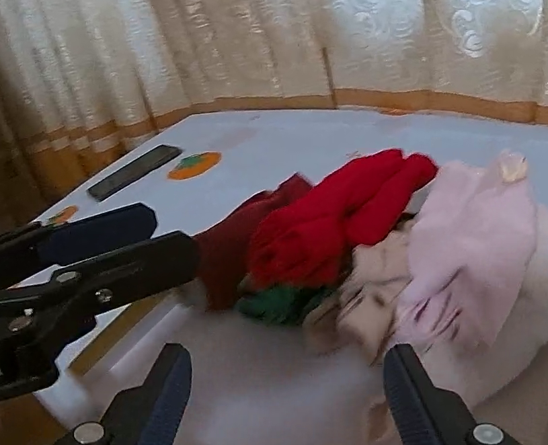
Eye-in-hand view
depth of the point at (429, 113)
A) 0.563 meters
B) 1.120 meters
A) 0.563 meters
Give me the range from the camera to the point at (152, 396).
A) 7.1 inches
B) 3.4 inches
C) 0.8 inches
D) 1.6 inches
B) 3.4 inches
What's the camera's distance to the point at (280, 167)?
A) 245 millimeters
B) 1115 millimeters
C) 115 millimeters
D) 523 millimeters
D) 523 millimeters
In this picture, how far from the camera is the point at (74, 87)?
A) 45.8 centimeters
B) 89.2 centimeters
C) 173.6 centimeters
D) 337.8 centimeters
B) 89.2 centimeters
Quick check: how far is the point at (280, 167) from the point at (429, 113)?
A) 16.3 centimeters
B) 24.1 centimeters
B) 24.1 centimeters
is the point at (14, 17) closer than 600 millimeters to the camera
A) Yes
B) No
B) No
